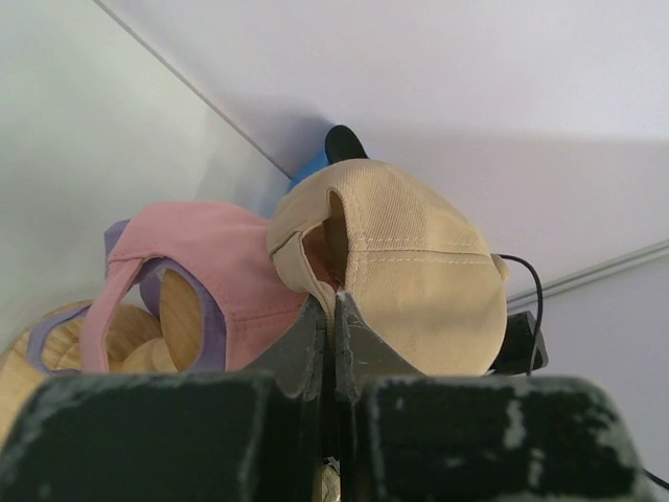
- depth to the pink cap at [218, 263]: 0.190 meters.
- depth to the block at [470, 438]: 0.031 meters.
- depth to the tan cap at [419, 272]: 0.168 meters.
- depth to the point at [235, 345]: 0.171 meters.
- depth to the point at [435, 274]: 0.172 meters.
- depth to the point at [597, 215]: 0.821 meters.
